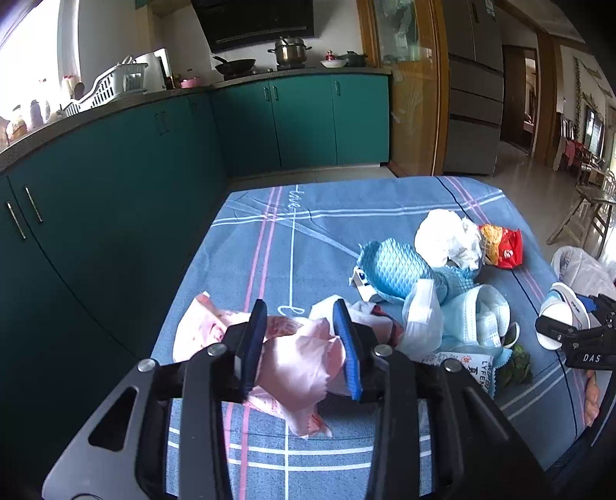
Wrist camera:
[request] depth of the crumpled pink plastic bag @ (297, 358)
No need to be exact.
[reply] Roughly 9 cm.
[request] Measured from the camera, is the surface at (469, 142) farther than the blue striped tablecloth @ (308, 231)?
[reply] Yes.
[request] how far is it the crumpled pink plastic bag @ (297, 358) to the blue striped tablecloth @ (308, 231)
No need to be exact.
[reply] Roughly 24 cm.
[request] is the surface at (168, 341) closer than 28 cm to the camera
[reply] Yes.
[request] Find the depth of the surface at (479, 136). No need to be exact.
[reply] Roughly 133 cm.
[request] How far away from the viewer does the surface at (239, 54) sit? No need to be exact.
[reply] Roughly 147 cm.
